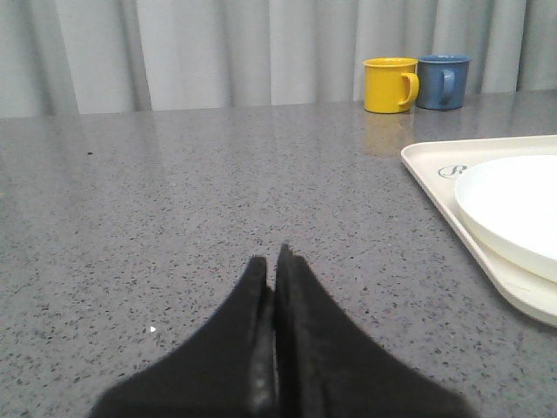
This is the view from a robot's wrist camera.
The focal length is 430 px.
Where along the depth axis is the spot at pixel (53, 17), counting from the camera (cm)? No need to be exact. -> 65 centimetres
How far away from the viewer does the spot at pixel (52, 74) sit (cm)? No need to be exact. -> 69 centimetres
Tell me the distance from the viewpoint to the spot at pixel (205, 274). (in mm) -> 268 millimetres
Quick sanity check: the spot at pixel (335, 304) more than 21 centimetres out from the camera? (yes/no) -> no
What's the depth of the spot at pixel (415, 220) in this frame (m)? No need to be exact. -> 0.32 metres
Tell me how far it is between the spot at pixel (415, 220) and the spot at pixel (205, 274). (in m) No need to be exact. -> 0.16 metres
